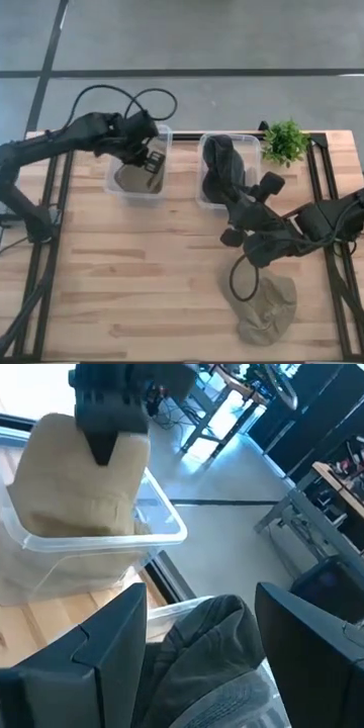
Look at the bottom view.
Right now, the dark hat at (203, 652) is 225 millimetres from the gripper tips.
